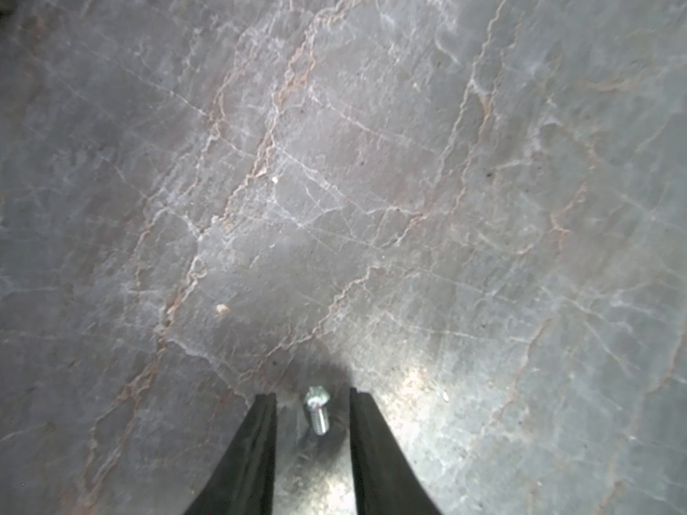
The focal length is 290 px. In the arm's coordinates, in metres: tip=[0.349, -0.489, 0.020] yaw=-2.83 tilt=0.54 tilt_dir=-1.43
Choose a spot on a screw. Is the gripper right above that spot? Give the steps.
Screw: pixel (317, 398)
Going straight down, the gripper lands at: (307, 408)
Gap right in the picture: about 0.003 m
Gap up in the picture: about 0.003 m
Picture right, in the arm's axes = (cos(yaw), sin(yaw)) = (cos(-2.83), sin(-2.83)) = (-0.952, -0.307)
Picture up, in the arm's axes = (-sin(yaw), cos(yaw)) = (0.307, -0.952)
Move = gap right * picture right + gap up * picture up = 0.003 * (-0.952, -0.307) + 0.003 * (0.307, -0.952) = (-0.002, -0.004) m
Target = tip + move = (0.349, -0.489) + (-0.002, -0.004) = (0.347, -0.493) m
Length of the move = sqrt((-0.002)^2 + (-0.004)^2) = 0.004 m
Lined up (within 0.02 m)? 0.004 < 0.02, so yes
